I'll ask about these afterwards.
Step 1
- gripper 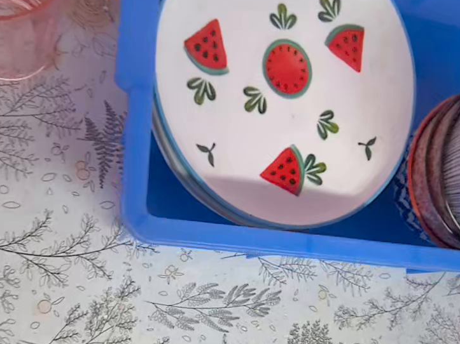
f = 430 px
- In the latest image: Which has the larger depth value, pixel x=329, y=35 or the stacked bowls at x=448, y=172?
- Pixel x=329, y=35
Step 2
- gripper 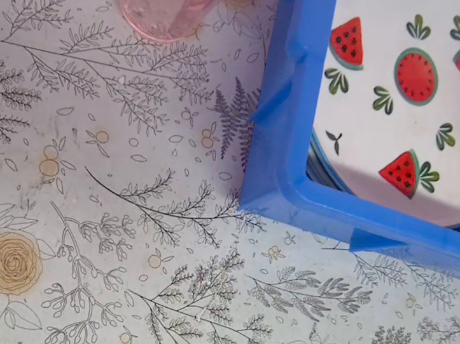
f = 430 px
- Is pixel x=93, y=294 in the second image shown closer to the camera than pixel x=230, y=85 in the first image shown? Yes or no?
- Yes
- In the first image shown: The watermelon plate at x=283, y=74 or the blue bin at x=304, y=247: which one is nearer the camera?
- The blue bin
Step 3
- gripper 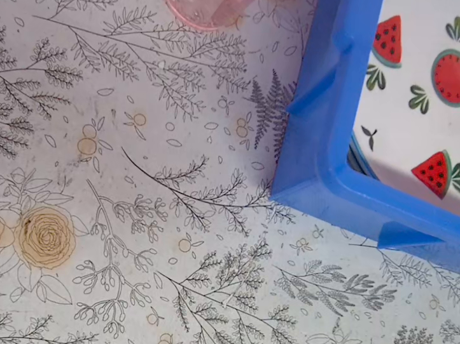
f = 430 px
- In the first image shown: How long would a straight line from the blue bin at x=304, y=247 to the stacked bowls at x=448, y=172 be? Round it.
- About 13 cm
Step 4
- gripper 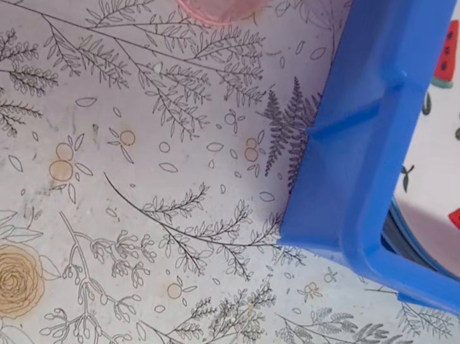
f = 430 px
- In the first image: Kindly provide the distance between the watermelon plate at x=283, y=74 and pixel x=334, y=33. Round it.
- About 6 cm
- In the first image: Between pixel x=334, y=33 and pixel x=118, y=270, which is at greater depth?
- Pixel x=334, y=33
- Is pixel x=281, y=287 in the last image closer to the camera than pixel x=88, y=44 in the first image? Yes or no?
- Yes
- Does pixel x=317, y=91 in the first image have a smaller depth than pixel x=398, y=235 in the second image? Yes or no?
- No
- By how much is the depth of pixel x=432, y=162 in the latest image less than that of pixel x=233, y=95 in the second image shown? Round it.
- 6 cm
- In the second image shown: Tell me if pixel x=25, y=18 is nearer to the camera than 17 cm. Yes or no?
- No
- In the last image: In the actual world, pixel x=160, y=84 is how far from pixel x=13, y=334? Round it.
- About 16 cm
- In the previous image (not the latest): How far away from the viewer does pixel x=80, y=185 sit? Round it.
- About 29 cm
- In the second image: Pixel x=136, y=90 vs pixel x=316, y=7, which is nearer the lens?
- Pixel x=316, y=7
